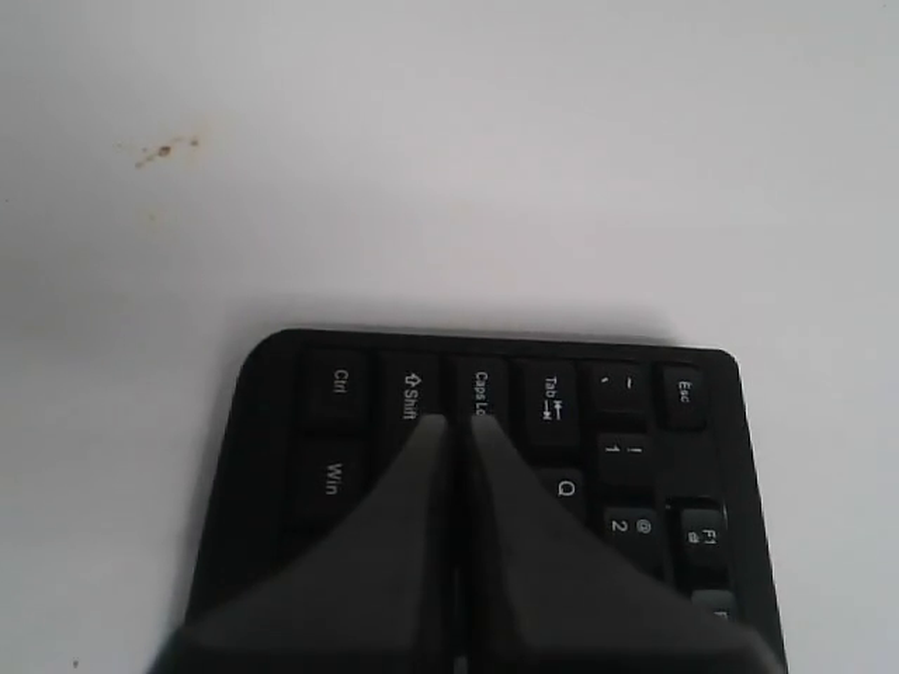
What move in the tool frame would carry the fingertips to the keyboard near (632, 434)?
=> 4.8 centimetres right / 2.2 centimetres down / 6.0 centimetres forward.
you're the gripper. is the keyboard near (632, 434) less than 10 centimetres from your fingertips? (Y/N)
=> Y.
